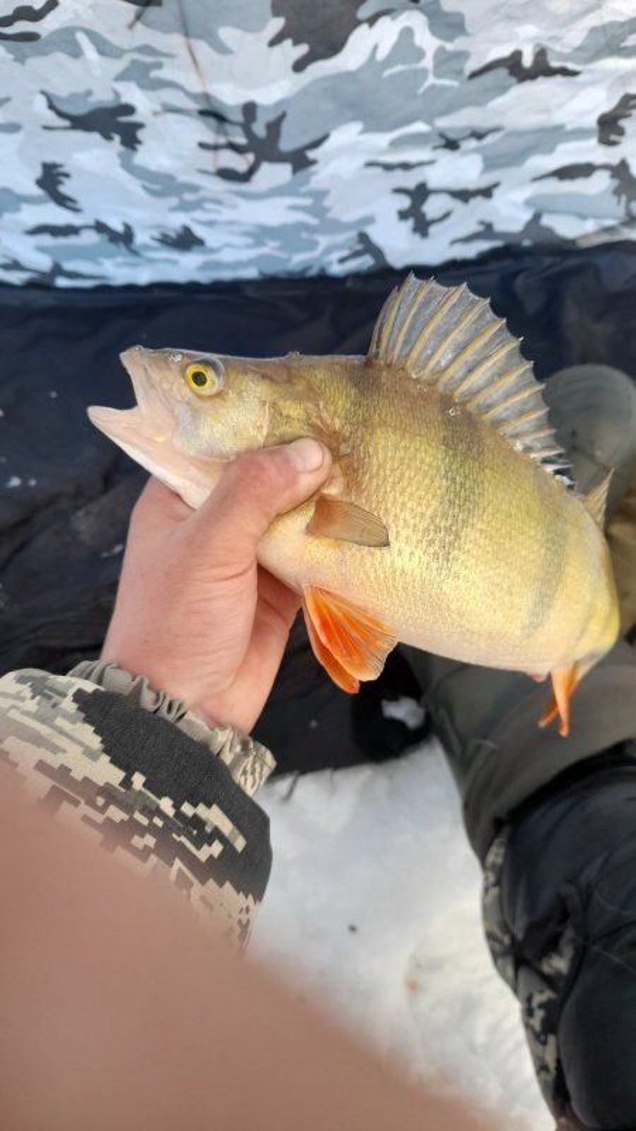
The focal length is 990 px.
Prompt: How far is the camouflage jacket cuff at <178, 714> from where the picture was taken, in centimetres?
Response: Approximately 44.6 centimetres.

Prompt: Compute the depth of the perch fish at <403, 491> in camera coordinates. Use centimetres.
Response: It's 41.9 centimetres away.

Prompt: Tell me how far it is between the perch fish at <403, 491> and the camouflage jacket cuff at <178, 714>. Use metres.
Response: Somewhere around 0.143 metres.

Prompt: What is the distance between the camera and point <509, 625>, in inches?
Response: That's 17.8 inches.

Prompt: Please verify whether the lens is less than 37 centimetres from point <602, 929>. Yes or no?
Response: No.

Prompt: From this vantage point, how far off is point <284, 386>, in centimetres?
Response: Somewhere near 42.5 centimetres.

